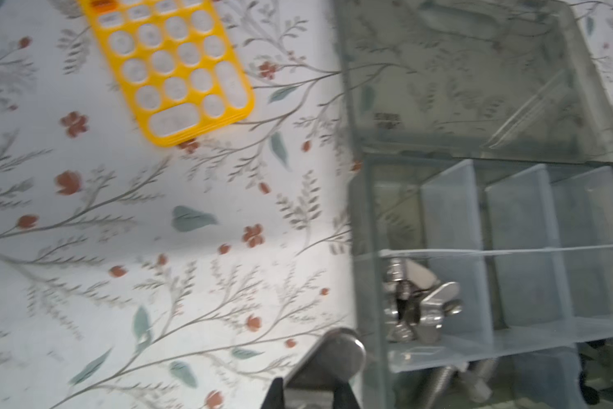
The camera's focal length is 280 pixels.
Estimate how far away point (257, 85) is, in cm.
23.0
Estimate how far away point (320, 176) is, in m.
0.23
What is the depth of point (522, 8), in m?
0.32
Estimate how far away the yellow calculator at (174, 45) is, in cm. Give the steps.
Physical size ≈ 8.6 cm
Endpoints: (115, 74), (221, 23)
Size in the image = √((221 − 115)² + (74 − 23)²) = 118 px
Depth = focal length × physical size / size in the image = 280 × 8.6 / 118 = 20.4 cm
